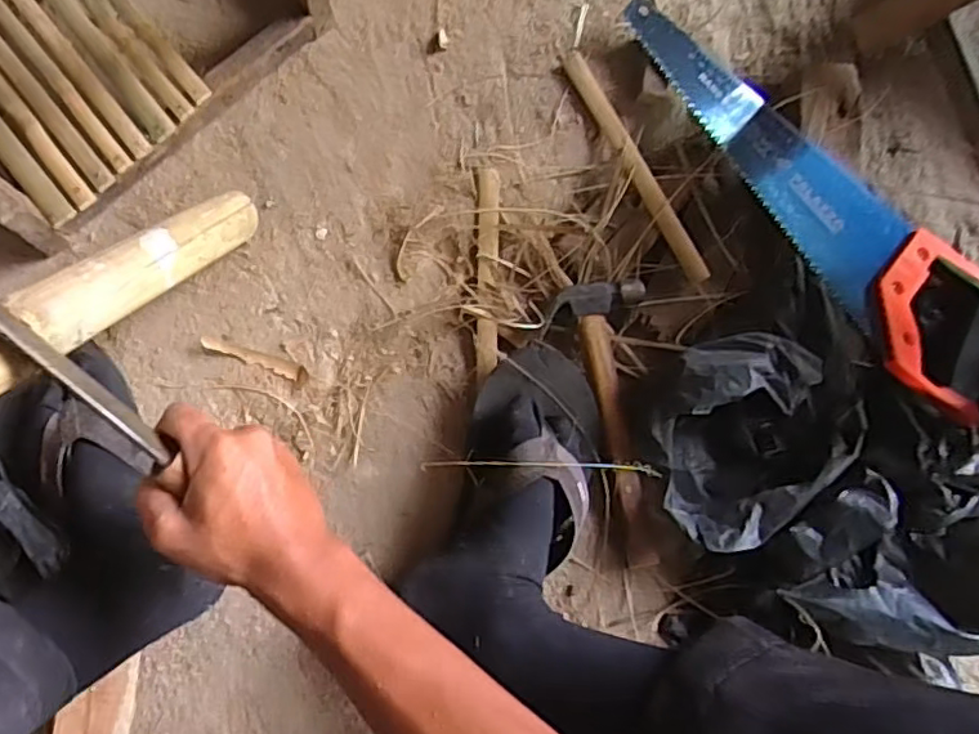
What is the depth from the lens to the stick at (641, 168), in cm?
62.6
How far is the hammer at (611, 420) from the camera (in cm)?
61.2
